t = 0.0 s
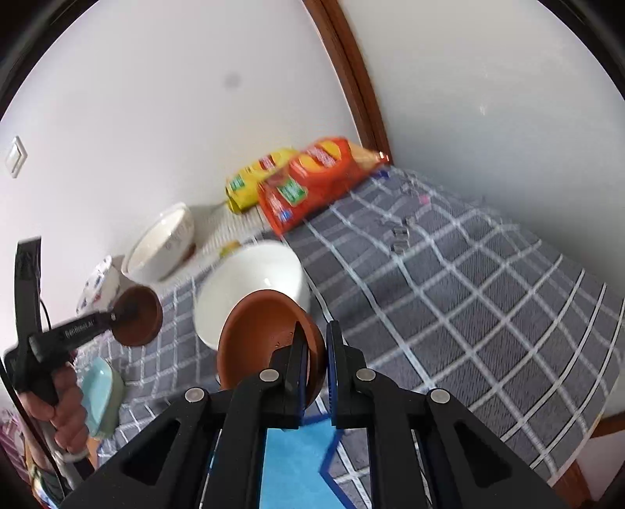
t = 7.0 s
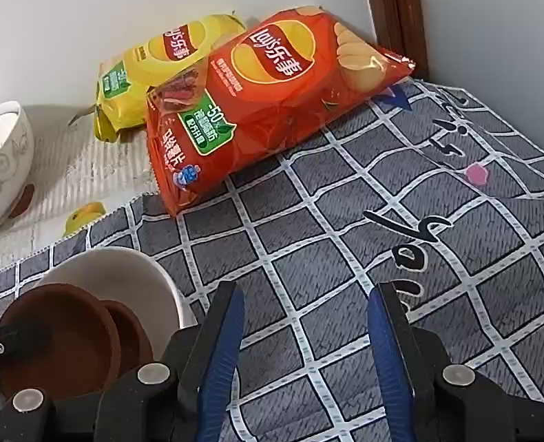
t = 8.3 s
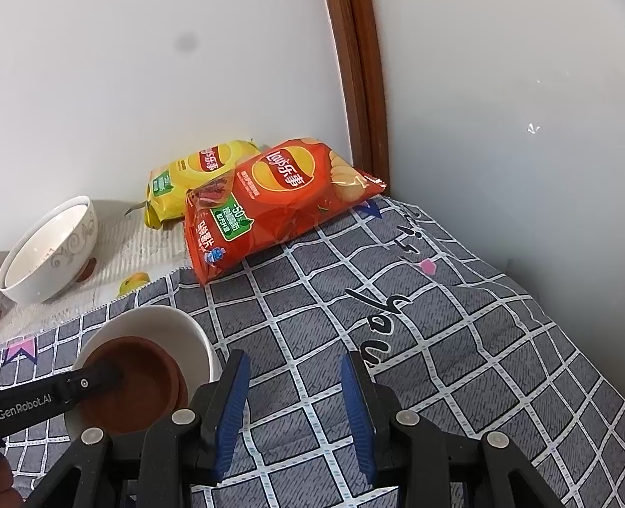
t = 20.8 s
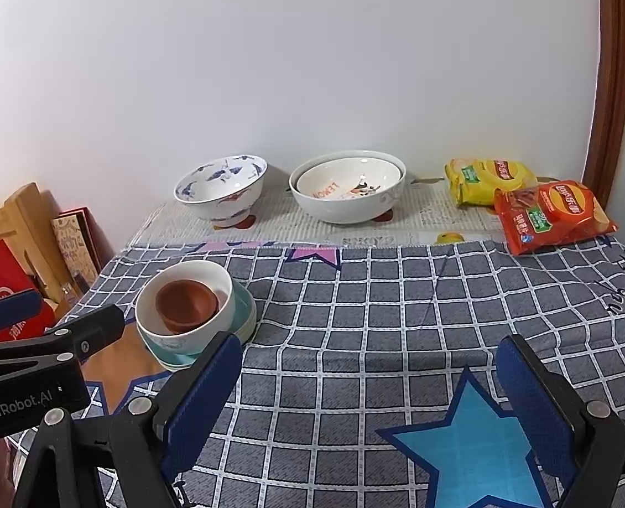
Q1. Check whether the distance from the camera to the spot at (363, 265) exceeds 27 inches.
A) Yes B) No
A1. B) No

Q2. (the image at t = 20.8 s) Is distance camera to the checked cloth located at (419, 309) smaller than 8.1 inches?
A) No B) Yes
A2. A) No

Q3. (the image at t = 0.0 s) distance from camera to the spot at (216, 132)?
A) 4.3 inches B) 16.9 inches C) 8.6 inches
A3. B) 16.9 inches

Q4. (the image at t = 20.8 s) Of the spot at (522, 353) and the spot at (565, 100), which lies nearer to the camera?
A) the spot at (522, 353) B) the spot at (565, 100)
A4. A) the spot at (522, 353)

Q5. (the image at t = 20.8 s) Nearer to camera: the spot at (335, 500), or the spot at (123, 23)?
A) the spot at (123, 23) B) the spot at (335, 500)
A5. B) the spot at (335, 500)

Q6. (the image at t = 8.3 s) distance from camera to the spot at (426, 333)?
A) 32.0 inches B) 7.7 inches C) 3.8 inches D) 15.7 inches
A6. B) 7.7 inches

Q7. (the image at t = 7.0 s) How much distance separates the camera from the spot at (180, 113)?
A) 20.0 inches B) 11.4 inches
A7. B) 11.4 inches

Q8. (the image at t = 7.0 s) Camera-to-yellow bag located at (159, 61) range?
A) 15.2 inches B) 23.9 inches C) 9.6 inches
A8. A) 15.2 inches

